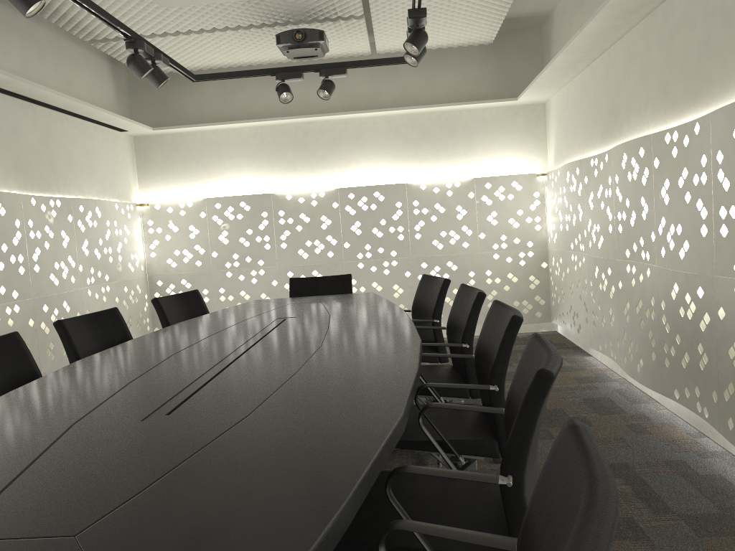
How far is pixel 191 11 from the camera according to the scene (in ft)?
13.2

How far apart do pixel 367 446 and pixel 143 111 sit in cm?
535

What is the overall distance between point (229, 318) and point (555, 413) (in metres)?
1.77

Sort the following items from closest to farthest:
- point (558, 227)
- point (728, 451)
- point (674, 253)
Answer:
point (728, 451) < point (674, 253) < point (558, 227)

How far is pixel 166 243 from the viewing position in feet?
18.7

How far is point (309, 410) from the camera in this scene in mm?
1422

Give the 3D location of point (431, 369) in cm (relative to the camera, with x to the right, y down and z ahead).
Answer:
(29, 43, 290)

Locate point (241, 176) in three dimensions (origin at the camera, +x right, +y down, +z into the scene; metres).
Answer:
(-1.14, -0.90, 5.77)

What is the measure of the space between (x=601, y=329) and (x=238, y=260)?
3140 millimetres

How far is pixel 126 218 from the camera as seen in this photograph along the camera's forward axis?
214 inches

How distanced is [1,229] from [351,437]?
10.8ft

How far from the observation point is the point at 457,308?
2953 mm

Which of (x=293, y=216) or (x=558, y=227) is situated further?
(x=293, y=216)

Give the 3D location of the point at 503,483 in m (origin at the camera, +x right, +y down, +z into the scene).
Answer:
(0.26, 0.40, 1.23)

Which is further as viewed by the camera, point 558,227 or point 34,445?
point 558,227

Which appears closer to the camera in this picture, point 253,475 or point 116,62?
point 253,475

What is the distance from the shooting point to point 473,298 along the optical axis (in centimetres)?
274

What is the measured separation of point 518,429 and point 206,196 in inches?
196

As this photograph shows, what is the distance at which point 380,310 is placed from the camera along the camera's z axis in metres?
3.02

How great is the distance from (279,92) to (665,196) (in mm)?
2347

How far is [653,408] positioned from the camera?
334 centimetres

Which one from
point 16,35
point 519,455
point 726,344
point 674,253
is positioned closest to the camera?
point 519,455

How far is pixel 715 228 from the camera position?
2.54 m
